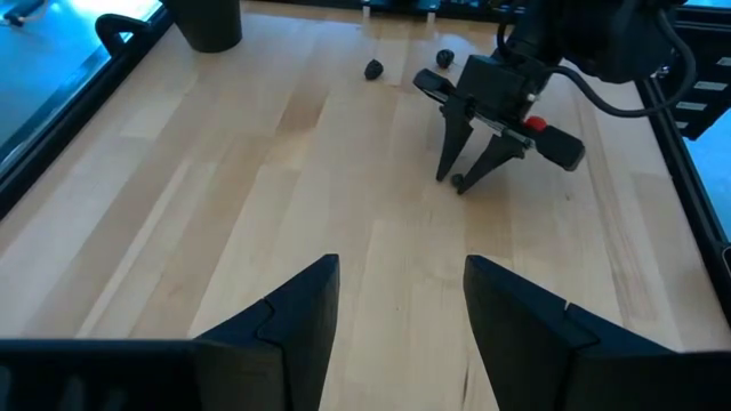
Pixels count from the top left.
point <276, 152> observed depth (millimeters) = 442
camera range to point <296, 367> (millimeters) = 66
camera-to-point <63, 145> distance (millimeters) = 441
